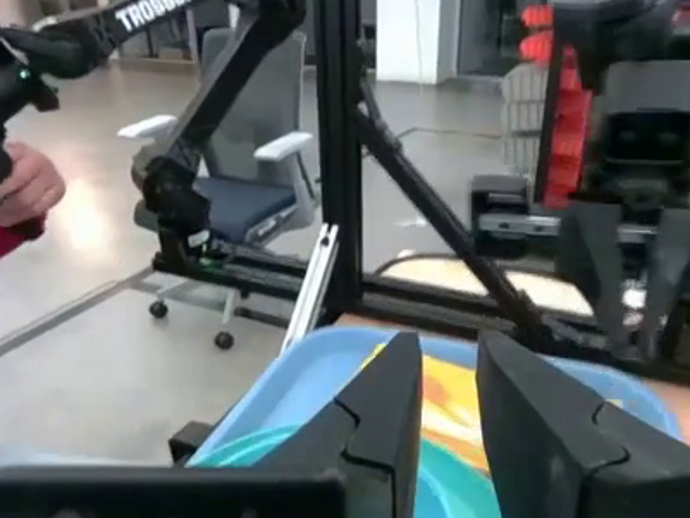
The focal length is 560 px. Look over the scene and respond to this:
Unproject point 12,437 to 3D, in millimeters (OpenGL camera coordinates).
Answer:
(-958, -519, -1687)

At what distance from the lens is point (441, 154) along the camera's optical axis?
3923mm

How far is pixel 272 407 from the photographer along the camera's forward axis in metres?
0.497

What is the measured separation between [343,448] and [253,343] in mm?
2064

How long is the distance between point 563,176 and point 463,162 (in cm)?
136.4

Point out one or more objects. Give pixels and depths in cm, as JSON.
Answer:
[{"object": "tray", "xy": [296, 382], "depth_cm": 52.9}]

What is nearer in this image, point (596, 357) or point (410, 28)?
point (596, 357)

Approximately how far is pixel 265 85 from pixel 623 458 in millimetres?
2247

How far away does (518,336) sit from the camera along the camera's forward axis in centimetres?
55.3

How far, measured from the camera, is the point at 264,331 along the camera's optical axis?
7.052 feet

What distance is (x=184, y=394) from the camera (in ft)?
5.962

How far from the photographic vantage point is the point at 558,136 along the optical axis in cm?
235.0

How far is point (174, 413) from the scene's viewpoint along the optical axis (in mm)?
1742

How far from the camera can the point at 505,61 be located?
210.70 inches

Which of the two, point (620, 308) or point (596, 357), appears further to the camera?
point (596, 357)

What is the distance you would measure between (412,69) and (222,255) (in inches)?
204.42

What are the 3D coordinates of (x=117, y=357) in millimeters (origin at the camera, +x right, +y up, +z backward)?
(-794, -346, -2027)

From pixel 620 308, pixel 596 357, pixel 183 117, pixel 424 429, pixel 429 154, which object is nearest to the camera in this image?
pixel 620 308
